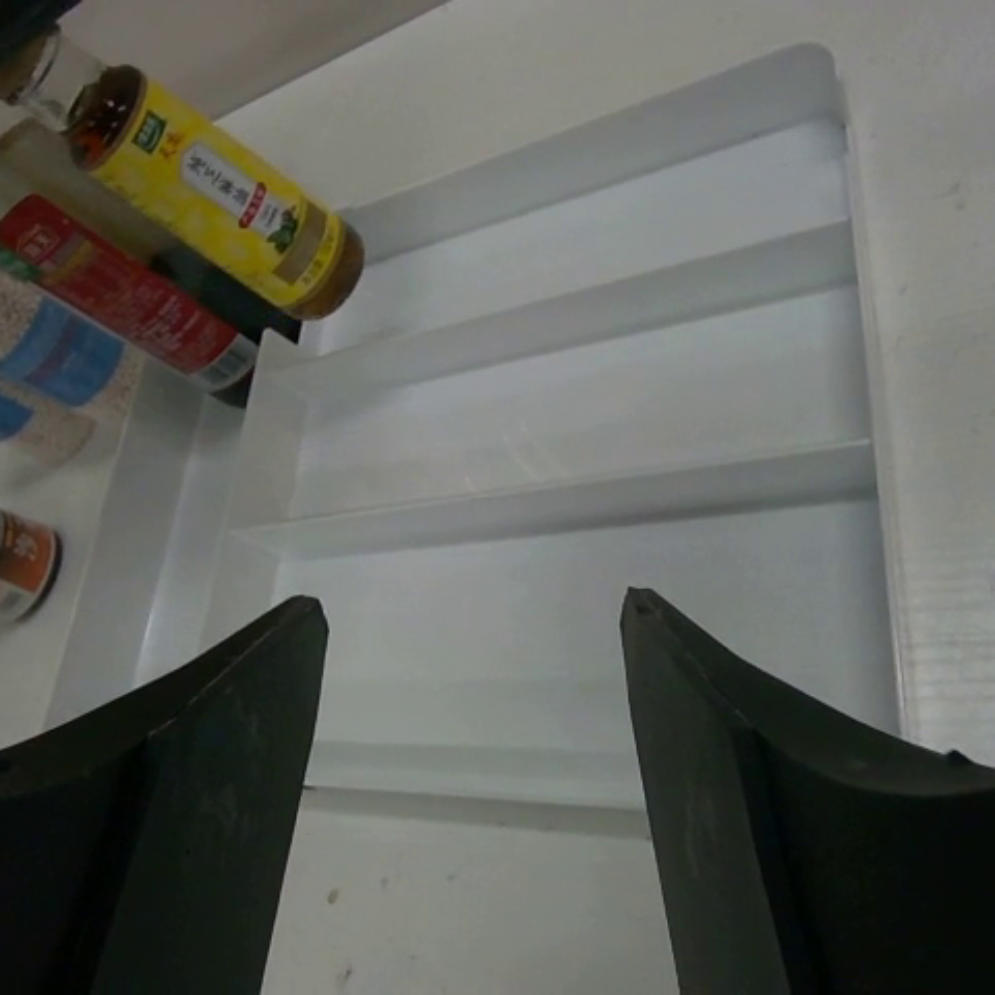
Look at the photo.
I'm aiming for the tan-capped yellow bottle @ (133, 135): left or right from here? Left
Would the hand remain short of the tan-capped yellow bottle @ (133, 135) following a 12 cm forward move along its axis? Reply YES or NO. YES
